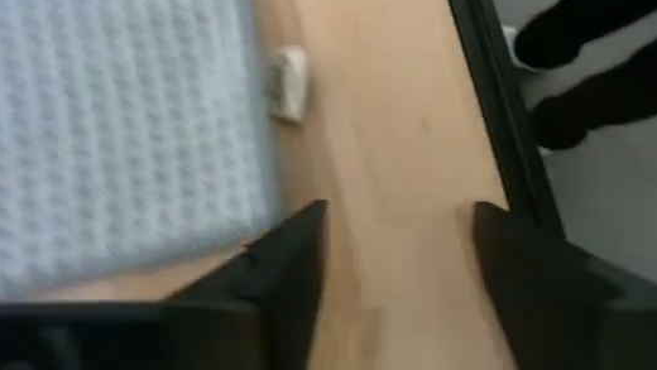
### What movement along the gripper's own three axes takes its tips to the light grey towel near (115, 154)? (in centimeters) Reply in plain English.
9 centimetres left, 1 centimetre up and 3 centimetres forward to reach the light grey towel.

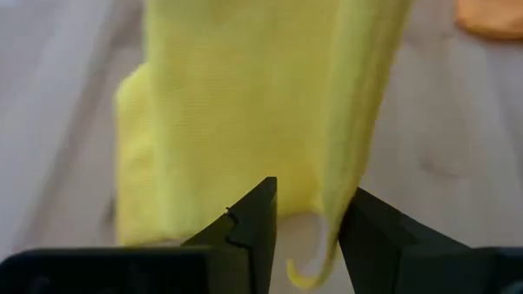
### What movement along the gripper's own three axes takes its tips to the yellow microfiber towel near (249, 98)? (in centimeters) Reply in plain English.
3 centimetres left, 2 centimetres up and 9 centimetres forward to reach the yellow microfiber towel near (249, 98).

